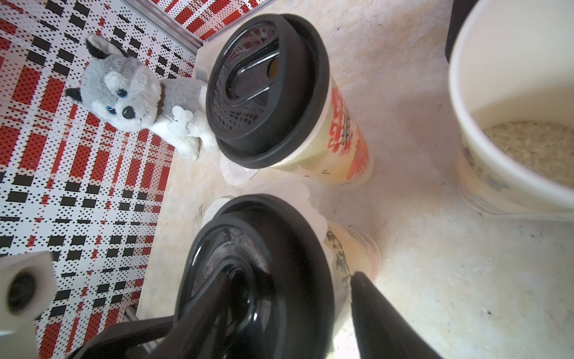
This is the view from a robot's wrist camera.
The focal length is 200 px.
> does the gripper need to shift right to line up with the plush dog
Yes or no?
no
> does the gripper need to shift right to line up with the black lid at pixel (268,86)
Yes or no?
no
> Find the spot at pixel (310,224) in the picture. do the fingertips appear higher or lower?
The fingertips are lower in the picture.
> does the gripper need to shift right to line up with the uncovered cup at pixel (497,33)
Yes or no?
yes
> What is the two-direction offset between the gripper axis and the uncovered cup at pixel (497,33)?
The sideways and vertical offset from the gripper's axis to the uncovered cup at pixel (497,33) is 6.7 cm to the right and 9.8 cm up.
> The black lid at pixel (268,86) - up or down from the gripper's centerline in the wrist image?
In the gripper's camera frame, the direction toward the black lid at pixel (268,86) is up.
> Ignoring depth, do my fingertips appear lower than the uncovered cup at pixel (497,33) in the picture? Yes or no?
Yes.
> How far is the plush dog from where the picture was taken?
The scene depth at the plush dog is 33.7 cm.
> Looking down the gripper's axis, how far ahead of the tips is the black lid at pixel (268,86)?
Moving straight along its axis, the tool tip reaches the level of the black lid at pixel (268,86) after 4.2 cm.
